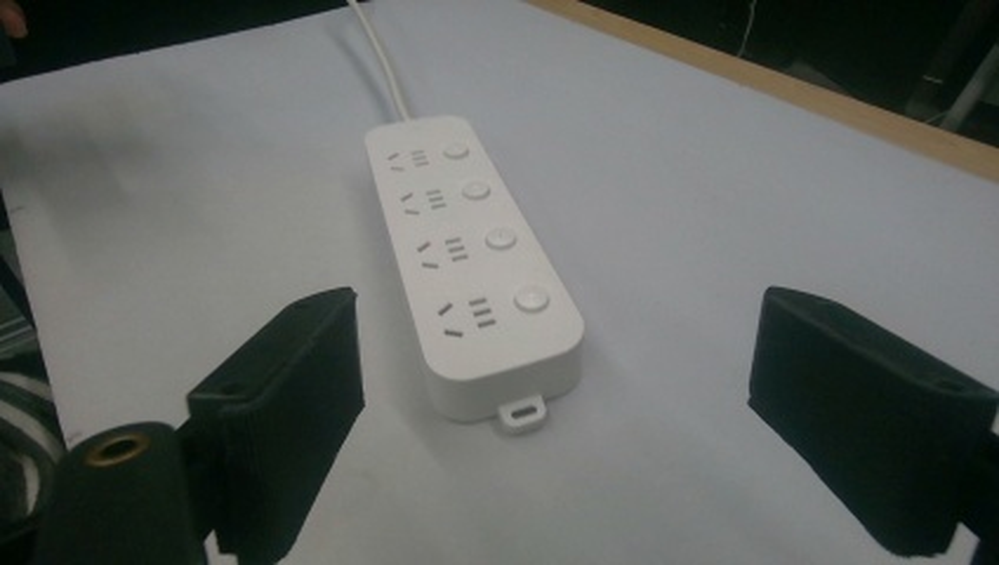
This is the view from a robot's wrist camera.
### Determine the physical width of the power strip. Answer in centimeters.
6.6

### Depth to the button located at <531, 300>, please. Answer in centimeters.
21.8

